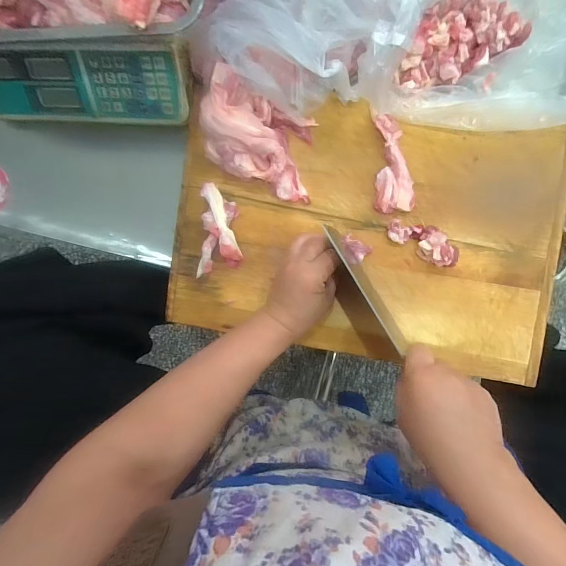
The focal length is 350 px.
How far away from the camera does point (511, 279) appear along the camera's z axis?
1.357ft

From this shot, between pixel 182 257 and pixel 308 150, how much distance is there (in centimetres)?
21.8

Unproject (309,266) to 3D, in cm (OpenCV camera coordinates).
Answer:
(3.0, -1.8, 39.0)

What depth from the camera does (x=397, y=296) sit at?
44.2 cm

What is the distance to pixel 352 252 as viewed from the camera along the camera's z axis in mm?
437

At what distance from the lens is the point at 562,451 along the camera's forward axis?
429 millimetres

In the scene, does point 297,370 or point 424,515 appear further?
point 297,370

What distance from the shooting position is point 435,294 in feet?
1.42

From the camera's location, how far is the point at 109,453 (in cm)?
26.4

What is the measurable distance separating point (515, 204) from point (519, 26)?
199mm

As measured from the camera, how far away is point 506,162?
1.362 feet

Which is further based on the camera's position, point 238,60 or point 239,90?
point 239,90

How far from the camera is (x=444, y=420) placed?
0.29 meters

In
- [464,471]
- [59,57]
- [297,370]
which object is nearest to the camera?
[464,471]

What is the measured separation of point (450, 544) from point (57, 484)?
25.5 cm

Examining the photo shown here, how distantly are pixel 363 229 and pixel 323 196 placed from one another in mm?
67

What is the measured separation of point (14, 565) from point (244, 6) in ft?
1.58

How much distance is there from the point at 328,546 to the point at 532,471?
0.41 m

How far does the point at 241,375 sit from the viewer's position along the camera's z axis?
35.7 centimetres

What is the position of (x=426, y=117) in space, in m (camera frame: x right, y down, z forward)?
(0.169, -0.193, 0.405)

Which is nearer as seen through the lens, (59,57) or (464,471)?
(464,471)

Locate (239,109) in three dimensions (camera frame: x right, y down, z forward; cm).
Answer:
(-5.2, -20.8, 41.7)

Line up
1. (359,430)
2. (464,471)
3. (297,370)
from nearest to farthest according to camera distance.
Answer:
(464,471) → (359,430) → (297,370)
